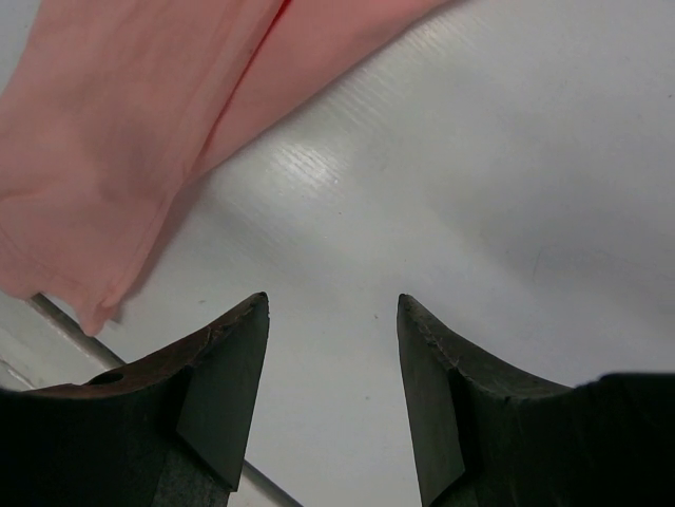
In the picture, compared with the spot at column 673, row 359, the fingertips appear higher.
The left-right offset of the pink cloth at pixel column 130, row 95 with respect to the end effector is 14.3 centimeters to the left.
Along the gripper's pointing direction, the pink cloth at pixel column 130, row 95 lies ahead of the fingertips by 17.7 centimeters.
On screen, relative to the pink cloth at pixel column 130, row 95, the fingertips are lower.
